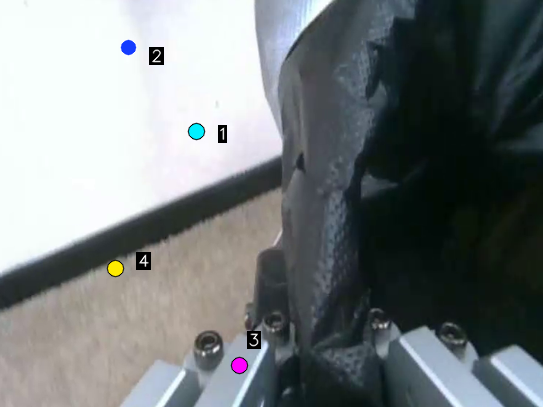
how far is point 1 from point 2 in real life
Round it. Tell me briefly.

About 14 cm, straight-line.

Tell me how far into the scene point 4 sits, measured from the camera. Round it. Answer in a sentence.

I'd say 61 cm.

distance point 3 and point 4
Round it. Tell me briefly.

Straight line: 58 cm.

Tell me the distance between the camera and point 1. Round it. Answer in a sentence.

Its depth is about 56 cm.

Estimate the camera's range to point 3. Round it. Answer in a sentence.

Its depth is about 9 cm.

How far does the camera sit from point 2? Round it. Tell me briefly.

Approximately 46 cm.

